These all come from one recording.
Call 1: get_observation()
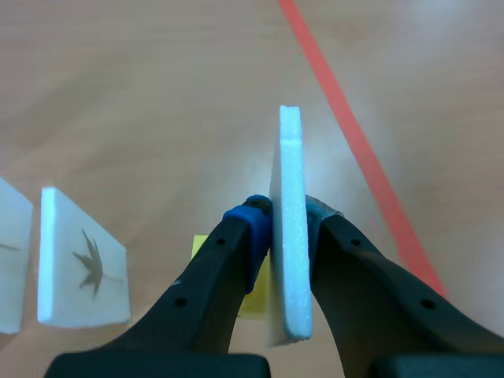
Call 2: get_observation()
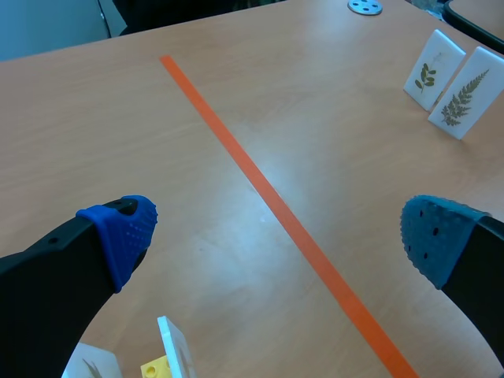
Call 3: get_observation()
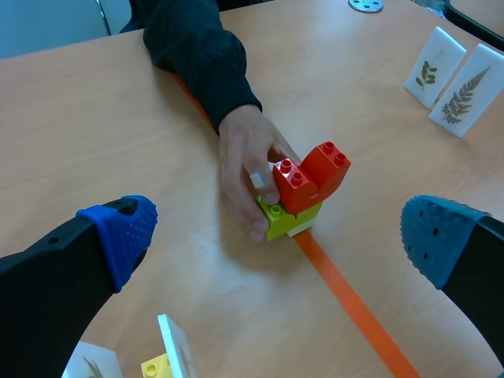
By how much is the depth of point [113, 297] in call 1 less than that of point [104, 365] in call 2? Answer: 5.1 centimeters.
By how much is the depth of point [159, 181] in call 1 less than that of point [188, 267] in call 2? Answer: 6.7 centimeters.
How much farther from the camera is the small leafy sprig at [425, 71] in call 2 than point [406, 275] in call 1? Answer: 38.4 centimeters.
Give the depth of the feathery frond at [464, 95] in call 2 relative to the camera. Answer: 40.9 centimeters.
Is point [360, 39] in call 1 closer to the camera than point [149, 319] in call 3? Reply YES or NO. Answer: NO.
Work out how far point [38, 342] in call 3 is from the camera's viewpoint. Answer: 6.7 centimeters.
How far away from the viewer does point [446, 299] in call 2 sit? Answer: 30.7 centimeters.
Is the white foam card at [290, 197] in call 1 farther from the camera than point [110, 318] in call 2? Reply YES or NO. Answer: NO.
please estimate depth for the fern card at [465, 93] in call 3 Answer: 40.9 centimeters.
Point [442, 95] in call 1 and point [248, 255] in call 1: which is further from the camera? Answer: Point [442, 95] in call 1.
